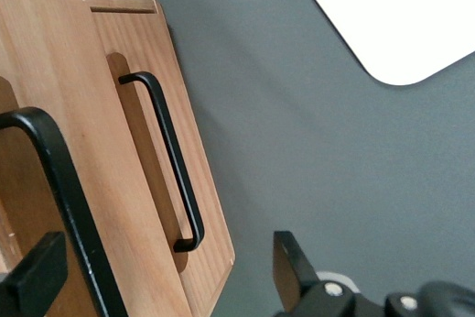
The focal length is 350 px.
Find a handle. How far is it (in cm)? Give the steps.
Position in the image: (32, 120)
Endpoints: (13, 111), (122, 300)
Size in pixels = sqrt((122 - 13)^2 + (300 - 111)^2) = 218 px
True size: about 11.1 cm
Depth = focal length * true size / size in pixels = 350 * 11.1 / 218 = 17.8 cm
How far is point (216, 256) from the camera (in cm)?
41.2
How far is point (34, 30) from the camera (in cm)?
22.2
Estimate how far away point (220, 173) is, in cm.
44.4
